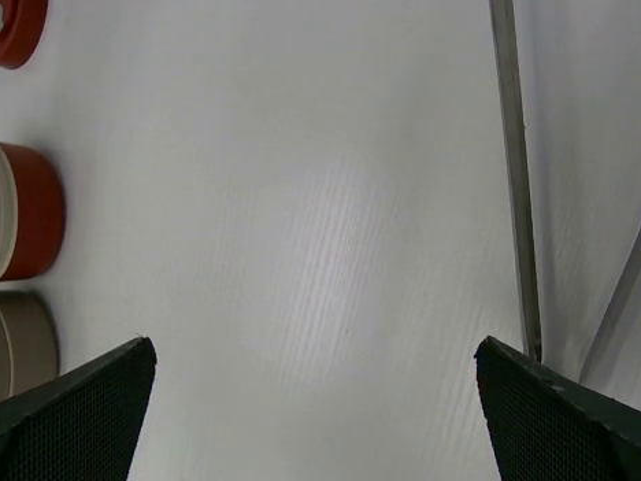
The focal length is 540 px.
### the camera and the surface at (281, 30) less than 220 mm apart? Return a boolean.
false

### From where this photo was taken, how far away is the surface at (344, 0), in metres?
0.280 m

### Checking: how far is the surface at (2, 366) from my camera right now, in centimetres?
40.8 cm

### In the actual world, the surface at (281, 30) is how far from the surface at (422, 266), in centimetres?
15.5 cm

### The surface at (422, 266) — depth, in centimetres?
25.3 cm

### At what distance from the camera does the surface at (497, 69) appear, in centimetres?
23.3 cm

